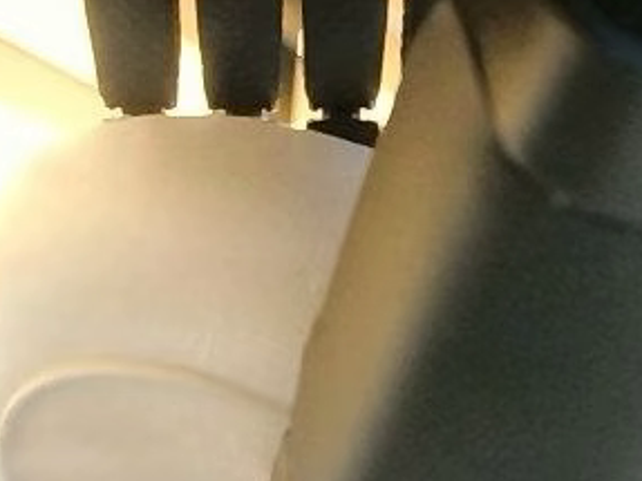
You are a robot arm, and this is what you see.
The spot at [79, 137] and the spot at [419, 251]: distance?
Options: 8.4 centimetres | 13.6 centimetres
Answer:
8.4 centimetres
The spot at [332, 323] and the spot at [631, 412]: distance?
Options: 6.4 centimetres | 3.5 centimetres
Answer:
3.5 centimetres
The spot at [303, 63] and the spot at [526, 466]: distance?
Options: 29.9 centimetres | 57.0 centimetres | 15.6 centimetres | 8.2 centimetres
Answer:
8.2 centimetres
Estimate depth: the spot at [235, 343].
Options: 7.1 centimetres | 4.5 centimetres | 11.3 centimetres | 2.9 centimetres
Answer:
11.3 centimetres
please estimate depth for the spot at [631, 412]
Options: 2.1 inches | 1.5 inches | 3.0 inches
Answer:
3.0 inches
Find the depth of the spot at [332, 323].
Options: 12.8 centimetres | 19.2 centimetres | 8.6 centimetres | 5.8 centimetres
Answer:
8.6 centimetres
